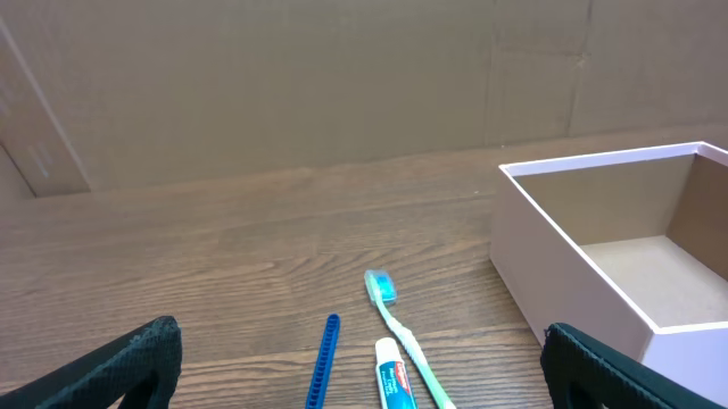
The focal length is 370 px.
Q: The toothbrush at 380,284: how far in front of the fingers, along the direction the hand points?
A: 20 cm
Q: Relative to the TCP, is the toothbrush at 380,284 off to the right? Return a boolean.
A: True
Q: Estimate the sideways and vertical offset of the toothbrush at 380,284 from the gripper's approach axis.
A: Right 1 cm and down 14 cm
